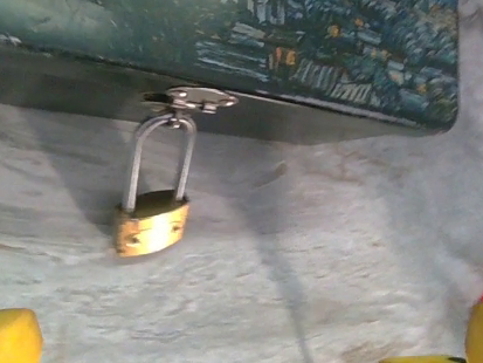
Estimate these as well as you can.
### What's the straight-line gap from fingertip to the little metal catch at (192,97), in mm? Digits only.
72

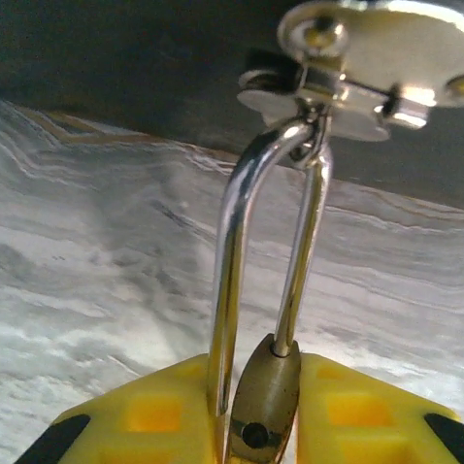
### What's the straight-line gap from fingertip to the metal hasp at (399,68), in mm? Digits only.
76

